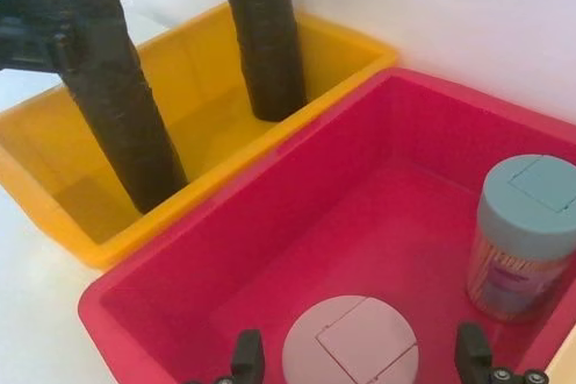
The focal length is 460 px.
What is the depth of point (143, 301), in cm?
22.8
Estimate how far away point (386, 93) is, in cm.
30.2
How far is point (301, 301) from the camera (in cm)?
27.2
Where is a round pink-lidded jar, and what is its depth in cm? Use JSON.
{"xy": [351, 382], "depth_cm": 15.8}
